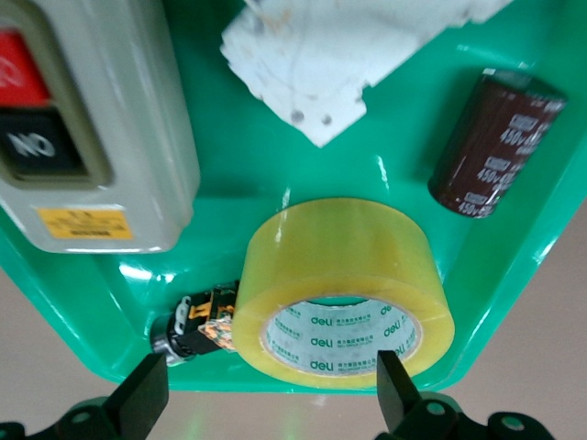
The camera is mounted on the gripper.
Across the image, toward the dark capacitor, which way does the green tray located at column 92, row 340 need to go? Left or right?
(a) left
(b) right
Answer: (b) right
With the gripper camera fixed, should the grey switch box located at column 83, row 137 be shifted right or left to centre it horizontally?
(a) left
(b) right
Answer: (b) right
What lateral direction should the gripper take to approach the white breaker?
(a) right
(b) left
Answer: (a) right
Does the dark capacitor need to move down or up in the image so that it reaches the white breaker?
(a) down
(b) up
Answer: (b) up
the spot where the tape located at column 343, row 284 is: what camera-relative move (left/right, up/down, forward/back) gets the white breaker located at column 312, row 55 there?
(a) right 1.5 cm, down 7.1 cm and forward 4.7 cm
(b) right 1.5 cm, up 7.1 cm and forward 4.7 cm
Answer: (a) right 1.5 cm, down 7.1 cm and forward 4.7 cm
